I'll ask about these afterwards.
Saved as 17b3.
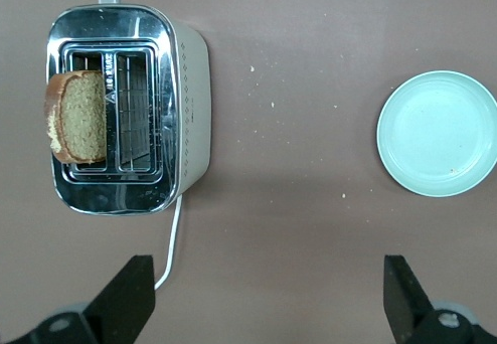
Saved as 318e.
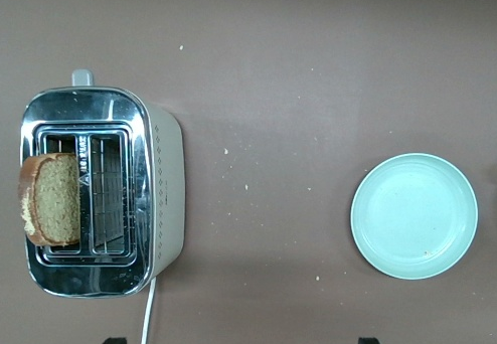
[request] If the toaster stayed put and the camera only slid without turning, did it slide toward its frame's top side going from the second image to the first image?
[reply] no
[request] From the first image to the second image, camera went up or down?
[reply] up
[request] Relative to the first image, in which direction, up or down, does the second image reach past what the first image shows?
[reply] up
